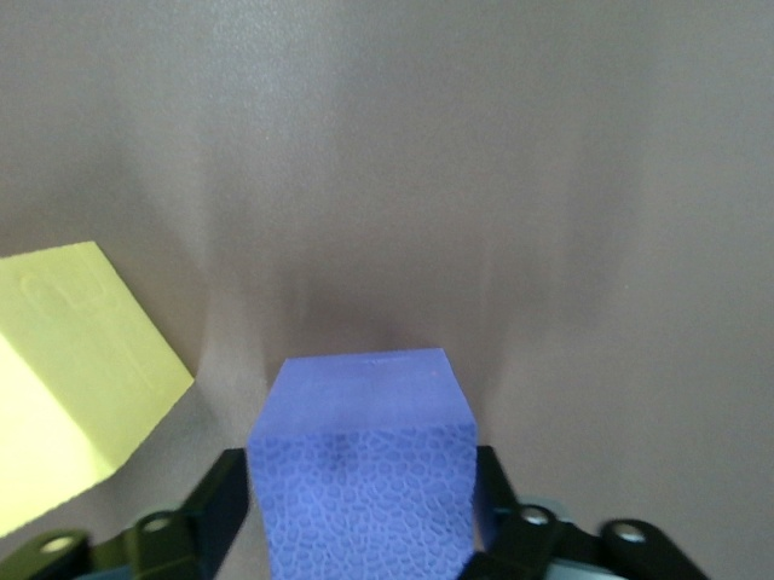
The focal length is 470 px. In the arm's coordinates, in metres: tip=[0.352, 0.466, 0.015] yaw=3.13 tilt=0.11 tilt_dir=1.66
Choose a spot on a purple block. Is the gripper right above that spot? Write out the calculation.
Purple block: pixel (360, 465)
Where the gripper would land: (358, 462)
Gap right in the image: about 0.003 m
Gap up in the image: about 0.025 m
Image right, in the arm's axes = (cos(yaw), sin(yaw)) = (cos(3.13), sin(3.13)) = (-1.000, 0.012)
Image up, in the arm's axes = (-sin(yaw), cos(yaw)) = (-0.012, -1.000)
Move = gap right * image right + gap up * image up = 0.003 * (-1.000, 0.012) + 0.025 * (-0.012, -1.000) = (-0.003, -0.025) m
New position = tip + move = (0.352, 0.466) + (-0.003, -0.025) = (0.349, 0.441) m
Distance to move = sqrt((-0.003)^2 + (-0.025)^2) = 0.025 m
Lined up (within 0.02 m)? 0.025 >= 0.02, so no
